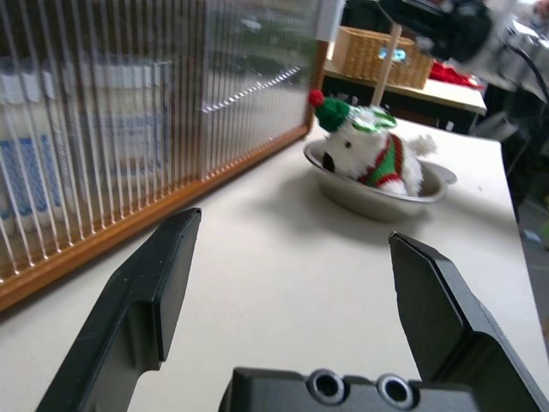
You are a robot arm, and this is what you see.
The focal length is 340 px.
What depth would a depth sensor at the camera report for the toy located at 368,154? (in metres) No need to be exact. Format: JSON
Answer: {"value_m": 0.33}
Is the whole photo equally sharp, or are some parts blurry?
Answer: It is somewhat soft overall, and the background is blurrier than the gripper in front.
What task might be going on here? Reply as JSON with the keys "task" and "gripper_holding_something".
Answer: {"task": "possibly picking up a stuffed toy from a bowl or placing it there", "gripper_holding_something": false}
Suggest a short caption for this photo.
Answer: Robot gripper facing a festive plush in a metal bowl
